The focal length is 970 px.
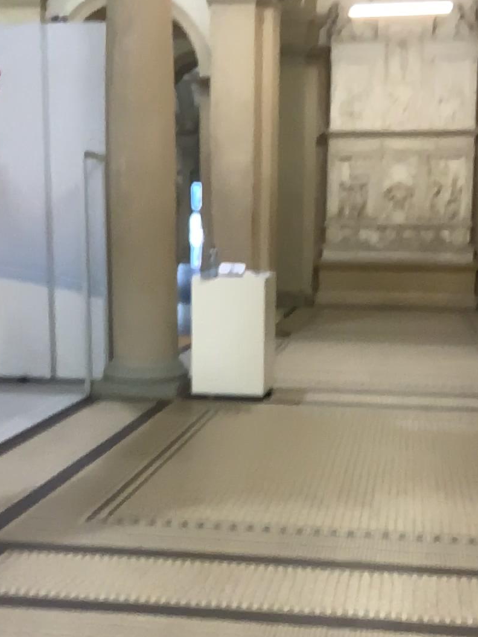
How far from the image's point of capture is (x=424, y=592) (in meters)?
3.78

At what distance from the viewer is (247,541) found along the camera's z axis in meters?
4.37

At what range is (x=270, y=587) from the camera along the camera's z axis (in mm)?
3840

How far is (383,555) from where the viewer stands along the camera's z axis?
419cm

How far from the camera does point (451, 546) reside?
4263mm

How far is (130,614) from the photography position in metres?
3.57

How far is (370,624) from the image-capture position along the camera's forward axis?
347 cm

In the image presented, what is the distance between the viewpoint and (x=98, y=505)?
487 centimetres
